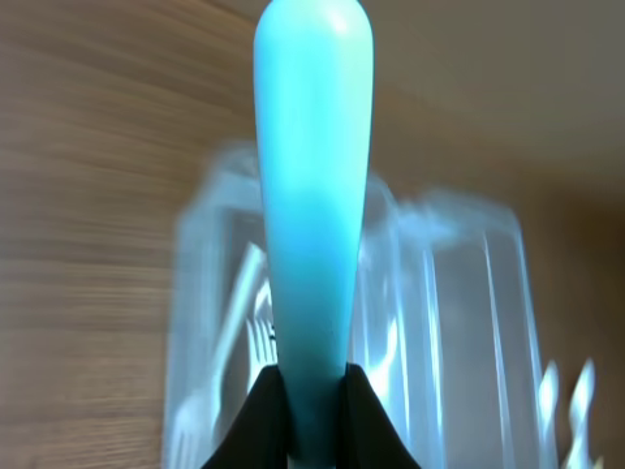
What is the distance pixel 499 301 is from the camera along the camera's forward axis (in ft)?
1.687

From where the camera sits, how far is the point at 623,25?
372 mm

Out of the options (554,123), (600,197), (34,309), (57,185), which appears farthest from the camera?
(600,197)

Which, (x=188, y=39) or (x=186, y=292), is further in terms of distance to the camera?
(x=188, y=39)

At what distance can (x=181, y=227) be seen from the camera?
1.021ft

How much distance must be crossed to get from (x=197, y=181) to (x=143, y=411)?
0.541 feet

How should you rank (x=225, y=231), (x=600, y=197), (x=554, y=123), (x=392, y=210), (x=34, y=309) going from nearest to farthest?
(x=34, y=309) < (x=225, y=231) < (x=392, y=210) < (x=554, y=123) < (x=600, y=197)

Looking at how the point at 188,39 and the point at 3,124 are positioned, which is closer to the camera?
the point at 3,124

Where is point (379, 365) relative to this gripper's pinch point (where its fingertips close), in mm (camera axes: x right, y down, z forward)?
(62, 86, 291)

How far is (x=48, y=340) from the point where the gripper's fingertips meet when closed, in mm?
223

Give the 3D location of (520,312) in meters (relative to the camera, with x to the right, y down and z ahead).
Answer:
(0.266, 0.099, 0.535)

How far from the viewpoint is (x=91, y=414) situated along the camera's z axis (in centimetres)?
25.4

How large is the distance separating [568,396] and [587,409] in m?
0.052

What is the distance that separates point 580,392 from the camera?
1.806ft

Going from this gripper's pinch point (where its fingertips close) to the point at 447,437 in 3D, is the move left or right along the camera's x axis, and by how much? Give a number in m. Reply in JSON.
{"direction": "right", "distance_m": 0.133}

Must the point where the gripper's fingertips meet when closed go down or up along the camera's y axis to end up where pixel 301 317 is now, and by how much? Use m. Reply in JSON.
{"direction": "up", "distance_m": 0.020}

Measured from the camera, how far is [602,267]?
0.699 m

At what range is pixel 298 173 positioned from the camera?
63mm

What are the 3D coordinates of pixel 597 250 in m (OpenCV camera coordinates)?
(0.482, 0.028, 0.705)

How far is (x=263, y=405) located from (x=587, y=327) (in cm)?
70.7

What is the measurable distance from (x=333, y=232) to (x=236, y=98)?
32.6 centimetres

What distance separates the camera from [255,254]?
340mm

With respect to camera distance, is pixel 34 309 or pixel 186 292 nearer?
pixel 34 309

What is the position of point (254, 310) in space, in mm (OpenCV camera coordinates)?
(-45, 59, 328)

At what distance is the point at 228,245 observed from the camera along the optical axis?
1.077ft

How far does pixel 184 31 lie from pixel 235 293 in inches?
8.65

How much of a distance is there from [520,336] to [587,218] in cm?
32.4
